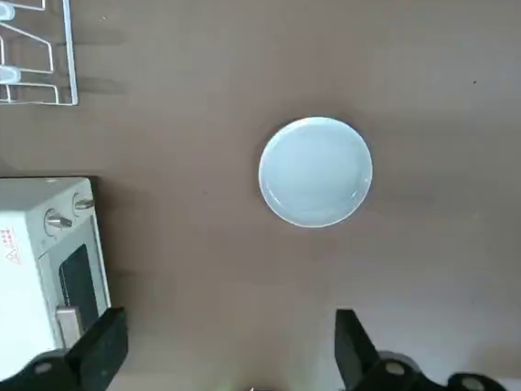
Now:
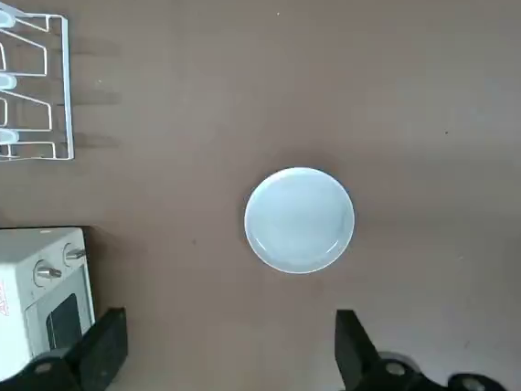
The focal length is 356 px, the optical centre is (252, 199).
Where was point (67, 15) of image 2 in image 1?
out of view
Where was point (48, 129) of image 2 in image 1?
[50, 71]
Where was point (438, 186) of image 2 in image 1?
[461, 140]
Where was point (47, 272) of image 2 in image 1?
[58, 221]
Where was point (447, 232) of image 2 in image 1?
[466, 188]
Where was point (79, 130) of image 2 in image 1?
[83, 73]
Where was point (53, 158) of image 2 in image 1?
[56, 103]
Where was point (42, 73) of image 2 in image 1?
[40, 7]
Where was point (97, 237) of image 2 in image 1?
[105, 187]
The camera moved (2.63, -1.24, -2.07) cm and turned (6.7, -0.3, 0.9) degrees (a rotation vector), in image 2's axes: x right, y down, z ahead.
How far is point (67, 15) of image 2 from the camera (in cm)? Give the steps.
In image 1: out of view, so can't triangulate
Depth by eye: about 56.7 cm
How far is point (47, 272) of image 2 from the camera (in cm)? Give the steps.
In image 1: (58, 221)
Lens distortion: small
Corrected for the turn = (58, 221) rotated by (-6.7, 0.3, -0.9) degrees = (58, 266)
Disparity in x = 58 - 47 = 11 px
Pixels from centre = 58 - 252 = -194 px
Depth = (focal length * move right - pixels from centre * move ahead) / disparity = (356 * 2.63 - (-194) * (-2.07)) / 11 = (936.28 - 401.58) / 11 = 534.7 / 11 = 48.6 cm
